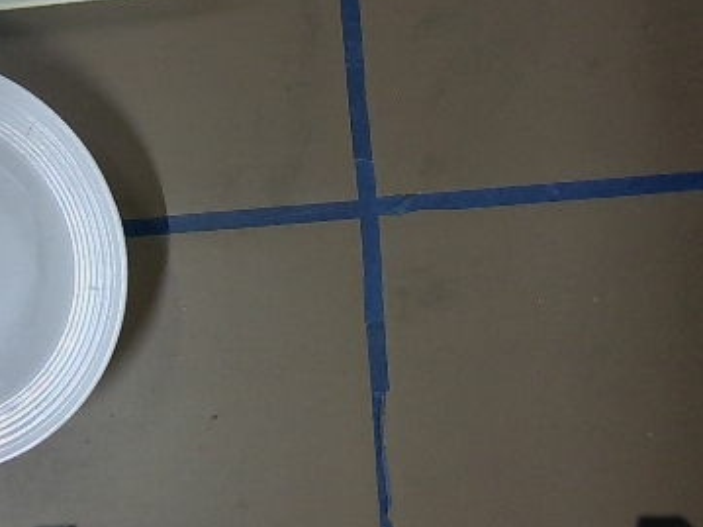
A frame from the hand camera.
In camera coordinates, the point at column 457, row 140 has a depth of 48.8 cm.
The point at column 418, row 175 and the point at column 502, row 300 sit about 8.2 cm from each other.
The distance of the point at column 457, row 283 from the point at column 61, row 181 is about 21.6 cm.
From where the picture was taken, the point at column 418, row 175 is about 49.1 cm away.
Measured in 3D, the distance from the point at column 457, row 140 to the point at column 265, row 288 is 13.1 cm.
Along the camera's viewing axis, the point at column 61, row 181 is 45.7 cm out.
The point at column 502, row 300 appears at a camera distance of 50.2 cm.
